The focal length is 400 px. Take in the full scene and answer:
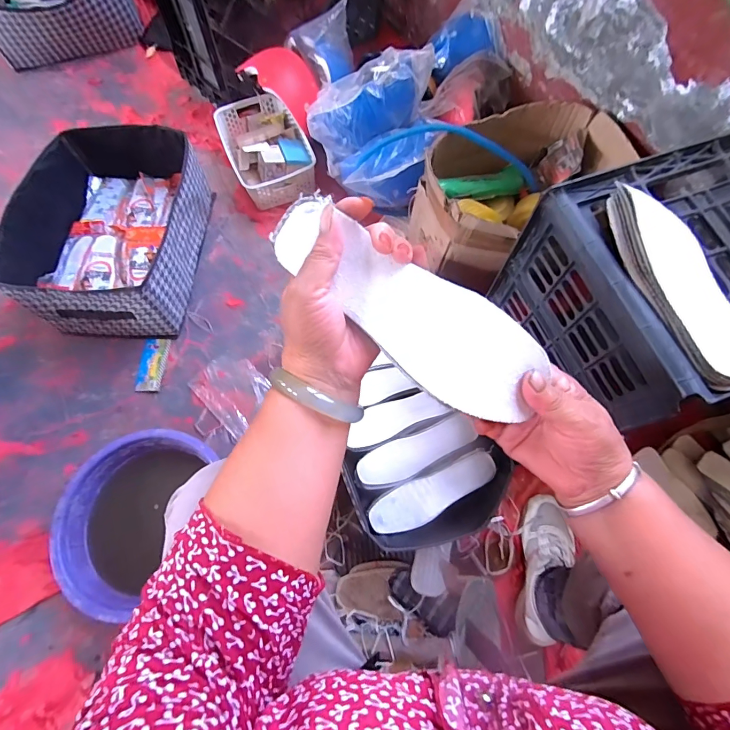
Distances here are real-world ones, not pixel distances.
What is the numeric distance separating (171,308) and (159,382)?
16.3 centimetres

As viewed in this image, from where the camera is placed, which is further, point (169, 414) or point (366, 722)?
point (169, 414)

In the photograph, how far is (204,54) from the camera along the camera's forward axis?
3.372 feet

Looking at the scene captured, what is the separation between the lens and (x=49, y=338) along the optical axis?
2.949 ft

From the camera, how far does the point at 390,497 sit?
0.678 m

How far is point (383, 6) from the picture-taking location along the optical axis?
51.76 inches

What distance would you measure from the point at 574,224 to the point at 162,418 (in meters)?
0.830

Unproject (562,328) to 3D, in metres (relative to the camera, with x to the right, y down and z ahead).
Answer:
(0.259, -0.047, 0.524)

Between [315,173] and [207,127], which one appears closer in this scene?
[315,173]

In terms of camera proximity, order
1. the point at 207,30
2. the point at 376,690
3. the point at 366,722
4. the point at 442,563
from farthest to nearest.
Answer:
1. the point at 207,30
2. the point at 442,563
3. the point at 376,690
4. the point at 366,722

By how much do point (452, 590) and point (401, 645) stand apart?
4.83 inches

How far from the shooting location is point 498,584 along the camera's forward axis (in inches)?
28.58

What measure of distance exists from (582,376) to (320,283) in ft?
1.322

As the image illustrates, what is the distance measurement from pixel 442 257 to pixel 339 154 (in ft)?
1.218

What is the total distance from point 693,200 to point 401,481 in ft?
1.842

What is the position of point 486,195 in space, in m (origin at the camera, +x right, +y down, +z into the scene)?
(0.250, -0.349, 0.824)

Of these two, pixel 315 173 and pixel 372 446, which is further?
pixel 315 173

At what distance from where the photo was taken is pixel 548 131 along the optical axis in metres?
0.863

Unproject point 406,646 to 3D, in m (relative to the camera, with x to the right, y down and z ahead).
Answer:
(0.069, 0.469, 0.668)

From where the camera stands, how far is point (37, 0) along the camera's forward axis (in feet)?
4.150

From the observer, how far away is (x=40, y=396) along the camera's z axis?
866mm

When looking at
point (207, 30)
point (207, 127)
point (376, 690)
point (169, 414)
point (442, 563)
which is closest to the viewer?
point (376, 690)

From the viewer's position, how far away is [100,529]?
2.280 ft
